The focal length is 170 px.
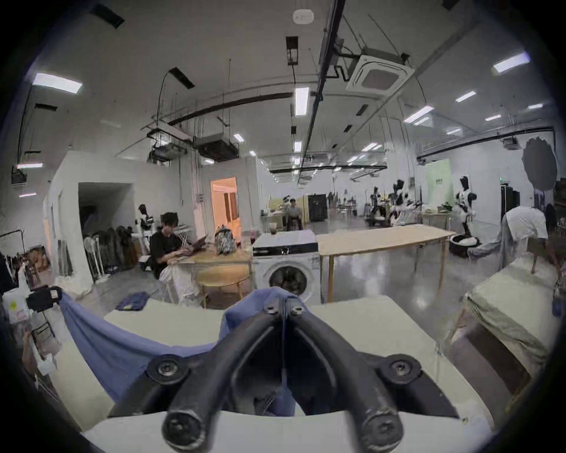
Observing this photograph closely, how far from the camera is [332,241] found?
1769mm

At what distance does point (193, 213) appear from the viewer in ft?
18.618

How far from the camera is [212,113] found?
5395 millimetres

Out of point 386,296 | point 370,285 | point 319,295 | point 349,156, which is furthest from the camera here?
point 349,156

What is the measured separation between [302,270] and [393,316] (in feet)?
2.875

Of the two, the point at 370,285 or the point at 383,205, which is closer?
the point at 370,285

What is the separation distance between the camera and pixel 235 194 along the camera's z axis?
6542 millimetres

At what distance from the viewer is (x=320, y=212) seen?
709.3 centimetres

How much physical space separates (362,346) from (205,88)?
236.94 inches

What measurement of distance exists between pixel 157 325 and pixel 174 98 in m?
6.029

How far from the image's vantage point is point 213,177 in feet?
20.607

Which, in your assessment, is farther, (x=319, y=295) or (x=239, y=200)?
(x=239, y=200)

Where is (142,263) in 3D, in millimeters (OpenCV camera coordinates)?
(-3254, 860, 2933)

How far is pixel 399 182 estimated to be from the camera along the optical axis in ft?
11.147

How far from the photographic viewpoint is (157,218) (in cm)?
454.9

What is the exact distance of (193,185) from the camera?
568.2 centimetres

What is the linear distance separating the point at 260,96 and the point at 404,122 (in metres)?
4.240

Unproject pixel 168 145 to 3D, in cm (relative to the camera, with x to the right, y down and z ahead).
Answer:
(-379.4, -268.3, 431.1)

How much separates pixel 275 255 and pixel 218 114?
681.2cm

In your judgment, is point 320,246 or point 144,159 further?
point 144,159

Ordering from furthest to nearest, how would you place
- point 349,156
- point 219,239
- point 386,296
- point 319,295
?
point 349,156
point 219,239
point 319,295
point 386,296

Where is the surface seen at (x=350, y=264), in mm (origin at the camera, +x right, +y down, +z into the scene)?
(1332, 740, 3097)

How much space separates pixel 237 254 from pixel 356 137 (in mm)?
8226
